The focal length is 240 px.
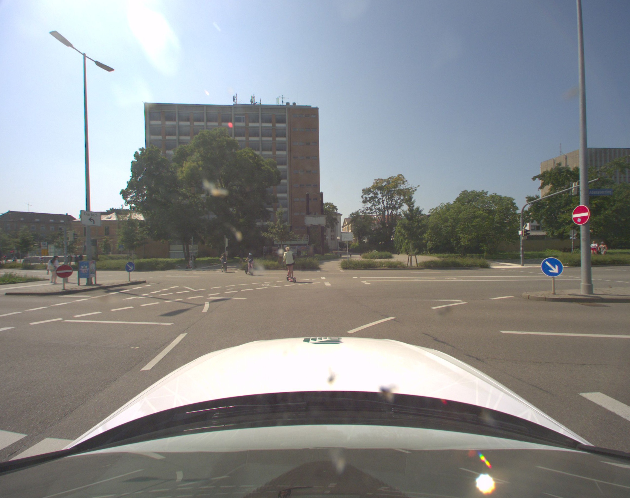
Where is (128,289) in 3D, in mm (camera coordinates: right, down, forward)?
(-9143, 1977, 11299)

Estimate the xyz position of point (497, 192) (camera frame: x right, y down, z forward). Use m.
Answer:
(18.44, -5.58, 24.36)

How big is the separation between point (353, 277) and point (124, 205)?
33430 millimetres

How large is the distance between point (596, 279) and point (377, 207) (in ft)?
147

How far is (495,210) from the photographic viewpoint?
2444 centimetres

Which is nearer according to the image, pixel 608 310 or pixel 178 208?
pixel 608 310

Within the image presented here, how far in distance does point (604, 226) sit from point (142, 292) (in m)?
42.1

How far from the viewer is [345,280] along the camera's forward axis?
12733 millimetres

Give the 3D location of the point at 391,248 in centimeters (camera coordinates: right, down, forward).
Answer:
(1587, 10, 5207)

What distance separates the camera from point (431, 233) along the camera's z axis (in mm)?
28587

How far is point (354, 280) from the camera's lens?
12.7 meters

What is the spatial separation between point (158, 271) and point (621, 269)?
38.5 m

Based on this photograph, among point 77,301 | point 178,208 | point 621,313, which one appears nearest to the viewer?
point 621,313

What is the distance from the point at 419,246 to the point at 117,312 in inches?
1483

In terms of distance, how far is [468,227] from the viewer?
2483 centimetres

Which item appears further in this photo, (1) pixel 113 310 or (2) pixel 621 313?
(1) pixel 113 310

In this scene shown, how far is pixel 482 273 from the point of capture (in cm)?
1532

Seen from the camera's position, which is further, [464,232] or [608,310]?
[464,232]

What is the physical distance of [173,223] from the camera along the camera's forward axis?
29151mm

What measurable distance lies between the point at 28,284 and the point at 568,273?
107ft

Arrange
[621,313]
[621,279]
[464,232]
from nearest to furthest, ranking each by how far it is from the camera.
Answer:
[621,313] < [621,279] < [464,232]

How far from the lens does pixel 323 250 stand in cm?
3986

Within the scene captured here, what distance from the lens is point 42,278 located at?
16198 mm
